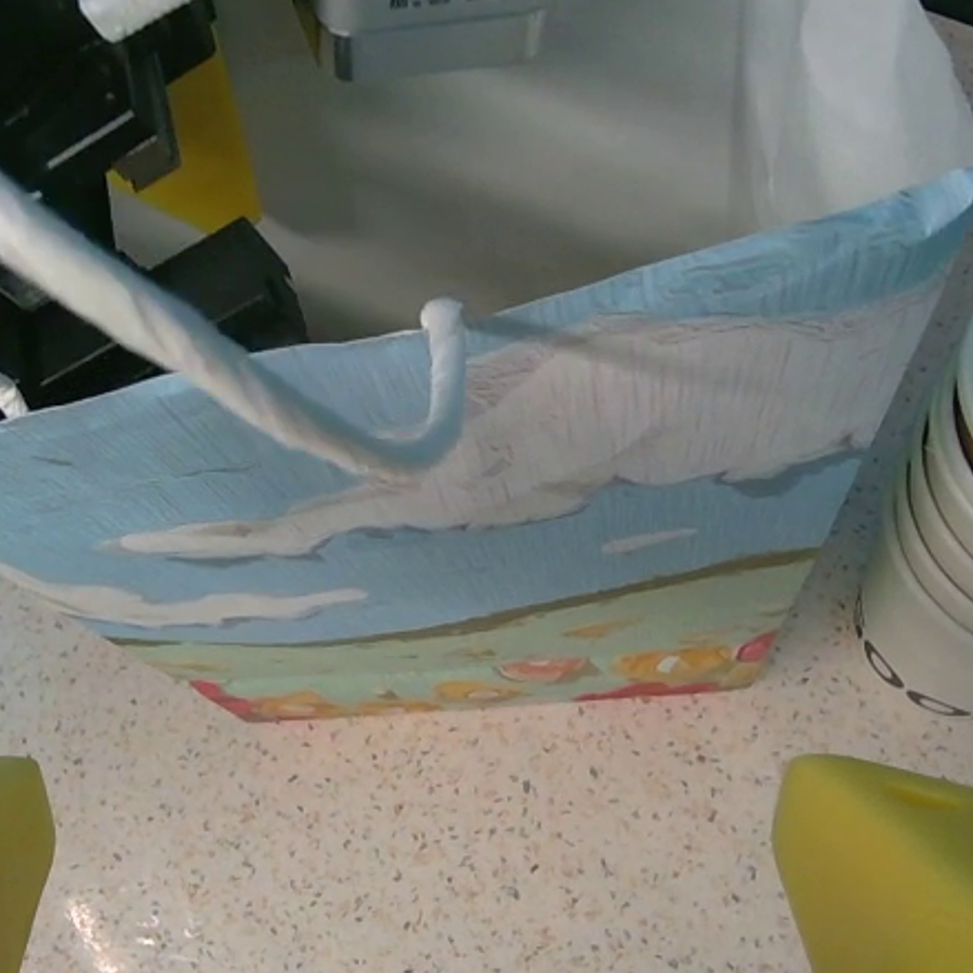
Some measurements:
Input: If grasping right here misses the white cup @ [938, 668], was the gripper too far to the left or right in the camera view?
[A] right [B] left
Output: [B] left
Input: Moving the bag @ [692, 218] which way, left or right, would make it less off-centre in the picture?
[A] left [B] right
Output: [A] left
